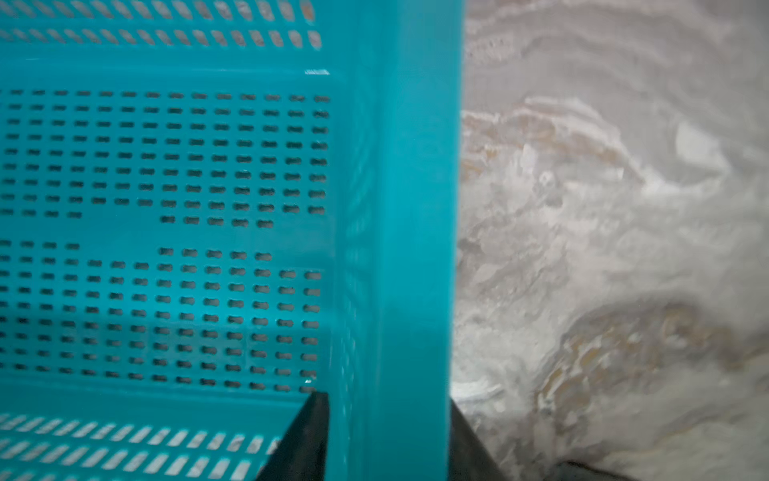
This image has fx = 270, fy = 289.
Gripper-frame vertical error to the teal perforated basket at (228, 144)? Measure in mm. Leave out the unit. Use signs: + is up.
67

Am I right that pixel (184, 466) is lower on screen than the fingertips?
yes

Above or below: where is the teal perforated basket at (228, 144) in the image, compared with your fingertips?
above

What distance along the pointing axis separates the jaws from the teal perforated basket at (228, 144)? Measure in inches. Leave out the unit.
4

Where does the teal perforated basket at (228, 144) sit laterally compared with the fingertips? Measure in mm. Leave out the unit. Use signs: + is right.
-82

